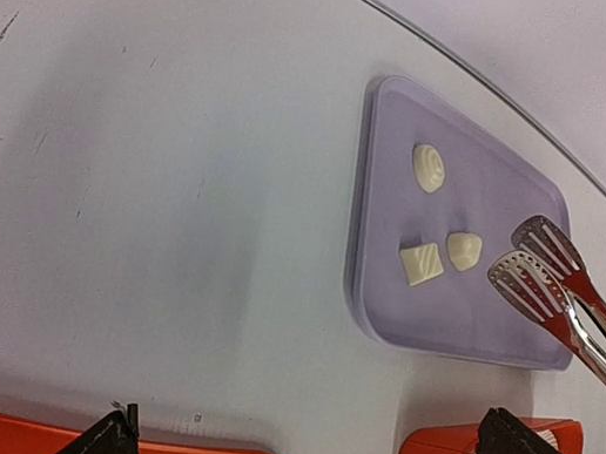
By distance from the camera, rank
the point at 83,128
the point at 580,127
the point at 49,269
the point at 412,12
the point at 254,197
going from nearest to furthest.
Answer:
the point at 49,269 → the point at 83,128 → the point at 254,197 → the point at 412,12 → the point at 580,127

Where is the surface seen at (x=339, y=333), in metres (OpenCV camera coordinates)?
(0.023, 0.066, 0.241)

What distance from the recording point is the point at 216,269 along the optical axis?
0.215 metres

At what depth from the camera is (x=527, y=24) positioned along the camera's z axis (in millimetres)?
361

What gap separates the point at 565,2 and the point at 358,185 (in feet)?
1.065

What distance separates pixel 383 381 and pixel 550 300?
12.1 centimetres

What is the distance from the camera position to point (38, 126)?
0.183 m

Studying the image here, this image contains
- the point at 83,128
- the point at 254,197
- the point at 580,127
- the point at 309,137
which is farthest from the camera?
the point at 580,127

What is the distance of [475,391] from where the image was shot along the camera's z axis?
0.940ft

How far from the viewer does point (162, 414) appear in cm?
18.0

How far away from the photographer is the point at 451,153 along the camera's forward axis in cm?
33.9

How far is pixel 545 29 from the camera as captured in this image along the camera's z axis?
36.1 cm

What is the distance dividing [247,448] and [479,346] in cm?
20.6

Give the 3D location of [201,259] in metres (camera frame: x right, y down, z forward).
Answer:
(-0.055, 0.018, 0.212)

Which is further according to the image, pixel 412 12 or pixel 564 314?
pixel 412 12

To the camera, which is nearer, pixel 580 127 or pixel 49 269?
pixel 49 269

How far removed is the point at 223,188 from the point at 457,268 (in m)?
0.193

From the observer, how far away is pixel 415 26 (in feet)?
1.308

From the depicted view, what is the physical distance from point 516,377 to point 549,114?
380 millimetres

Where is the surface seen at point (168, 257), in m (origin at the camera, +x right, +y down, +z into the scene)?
(-0.071, 0.016, 0.204)

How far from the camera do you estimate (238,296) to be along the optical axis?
217 millimetres

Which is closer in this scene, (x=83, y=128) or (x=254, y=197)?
(x=83, y=128)

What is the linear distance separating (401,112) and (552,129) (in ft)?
1.167
